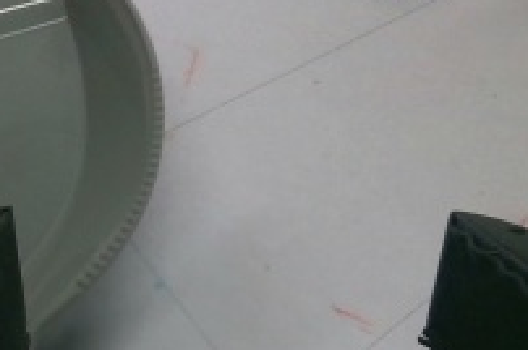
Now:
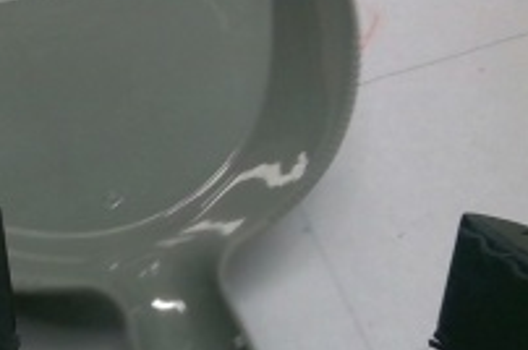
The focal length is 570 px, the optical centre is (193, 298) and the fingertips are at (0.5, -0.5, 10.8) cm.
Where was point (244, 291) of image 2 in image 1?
out of view
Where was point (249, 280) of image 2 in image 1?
out of view
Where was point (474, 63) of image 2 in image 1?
[308, 77]
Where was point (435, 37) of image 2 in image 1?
[261, 59]
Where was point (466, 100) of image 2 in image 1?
[307, 114]
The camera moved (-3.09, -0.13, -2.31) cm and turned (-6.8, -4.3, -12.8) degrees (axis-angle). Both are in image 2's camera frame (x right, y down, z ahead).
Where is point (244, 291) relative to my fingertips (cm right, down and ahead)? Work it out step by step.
Match in image 1: out of view, so can't triangulate
Depth by eye ≈ 17.2 cm
Right of the camera = (x − centre x) × depth ÷ focal length = (244 − 193) × 17.2 ÷ 570 = 1.5 cm
Down from the camera = (y − centre y) × depth ÷ focal length = (291 − 298) × 17.2 ÷ 570 = -0.2 cm
Offset = (right, down, depth) − fingertips = (1.5, -0.2, 17.2) − (0.5, -0.5, 10.8) = (1.0, 0.3, 6.4) cm
If I closed now, would that point be between the fingertips? no
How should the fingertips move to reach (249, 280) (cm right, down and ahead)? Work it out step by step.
Match in image 1: out of view, so can't triangulate
Depth by eye ≈ 17.3 cm
Right of the camera = (x − centre x) × depth ÷ focal length = (249 − 193) × 17.3 ÷ 570 = 1.7 cm
Down from the camera = (y − centre y) × depth ÷ focal length = (280 − 298) × 17.3 ÷ 570 = -0.5 cm
Offset = (right, down, depth) − fingertips = (1.7, -0.5, 17.3) − (0.5, -0.5, 10.8) = (1.2, 0.0, 6.5) cm
If I closed now, would that point be between the fingertips? no
